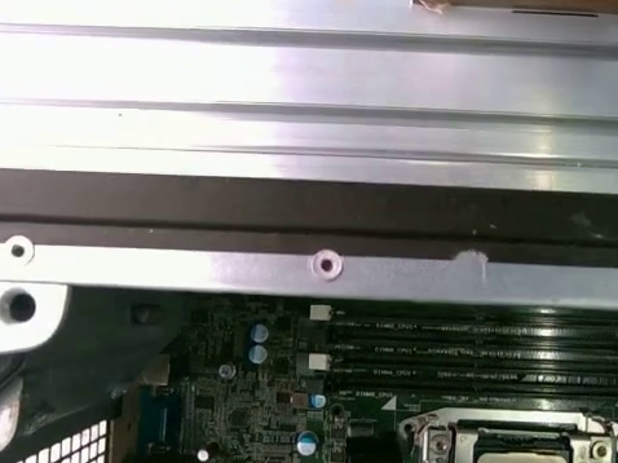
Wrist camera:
From this vantage point, how far off is point (40, 26) (mm)? -> 280
From this vantage point, how far off is point (475, 170) (mm)? -> 256
From this vantage point, how far off is point (325, 430) (mm)? -> 219
From this vantage point, how far off is point (17, 162) (mm)? -> 273
From this vantage point, how far off is point (300, 411) (mm)? -> 222
From this vantage point, how far off is point (414, 274) (mm)? -> 80
How much distance separates the camera from point (238, 398) (mm)? -> 224
